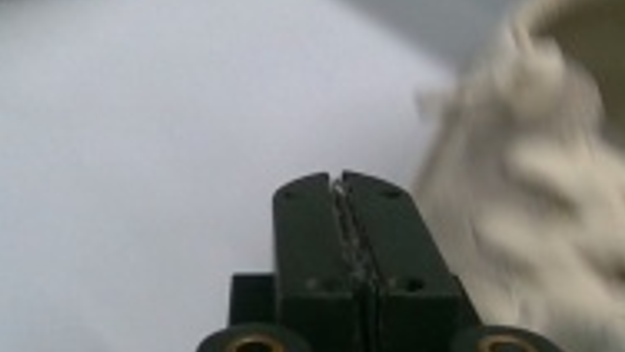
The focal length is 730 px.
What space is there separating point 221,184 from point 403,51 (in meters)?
0.08

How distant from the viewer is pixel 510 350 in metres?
0.07

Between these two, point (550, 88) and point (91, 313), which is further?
point (91, 313)

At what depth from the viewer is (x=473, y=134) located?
0.354 feet

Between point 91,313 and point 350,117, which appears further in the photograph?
point 350,117

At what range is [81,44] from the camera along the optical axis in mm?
216

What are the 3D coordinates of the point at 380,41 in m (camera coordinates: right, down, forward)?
(0.021, -0.043, 0.233)

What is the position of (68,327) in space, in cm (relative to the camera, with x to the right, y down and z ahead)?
(-5.5, 3.4, 15.9)

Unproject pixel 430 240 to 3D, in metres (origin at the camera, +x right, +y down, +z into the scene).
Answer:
(0.014, 0.008, 0.086)

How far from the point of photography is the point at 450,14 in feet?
0.81

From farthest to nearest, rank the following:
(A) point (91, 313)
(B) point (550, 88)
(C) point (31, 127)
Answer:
(C) point (31, 127)
(A) point (91, 313)
(B) point (550, 88)

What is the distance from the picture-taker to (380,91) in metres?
0.22

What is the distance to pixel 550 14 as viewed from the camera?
0.494ft

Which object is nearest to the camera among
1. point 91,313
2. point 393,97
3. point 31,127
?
point 91,313

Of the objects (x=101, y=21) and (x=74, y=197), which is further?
(x=101, y=21)

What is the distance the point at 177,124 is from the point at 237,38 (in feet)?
0.13

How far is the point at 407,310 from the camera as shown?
2.94 inches

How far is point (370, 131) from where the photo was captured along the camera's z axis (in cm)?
20.8

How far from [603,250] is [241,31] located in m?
0.15

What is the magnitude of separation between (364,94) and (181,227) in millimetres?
72

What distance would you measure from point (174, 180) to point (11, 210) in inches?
1.63

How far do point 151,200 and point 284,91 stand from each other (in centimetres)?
5.5

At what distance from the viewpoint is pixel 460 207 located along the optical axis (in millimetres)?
105
